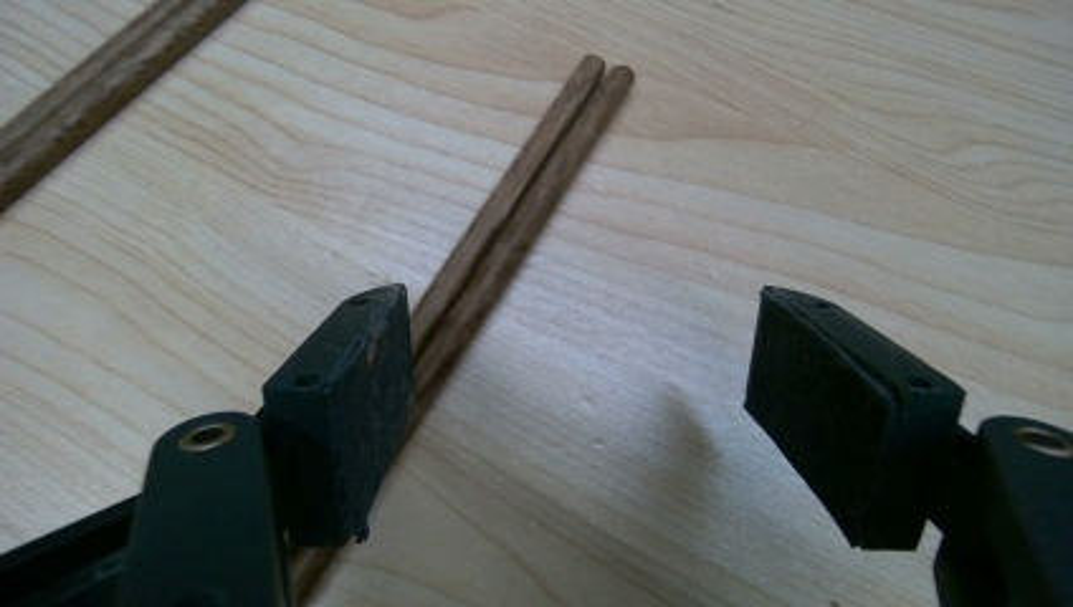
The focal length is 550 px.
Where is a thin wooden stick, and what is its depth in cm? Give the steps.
Position in the image: (84, 99)
Opposite edges: (83, 61), (122, 107)
Size in the image = sqrt((122 - 83)^2 + (107 - 61)^2) = 60 px
True size ≈ 1.6 cm
Depth = focal length * true size / size in the image = 550 * 1.6 / 60 = 14.7 cm
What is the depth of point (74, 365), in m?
0.11
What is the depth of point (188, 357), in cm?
11.5
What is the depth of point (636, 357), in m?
0.12
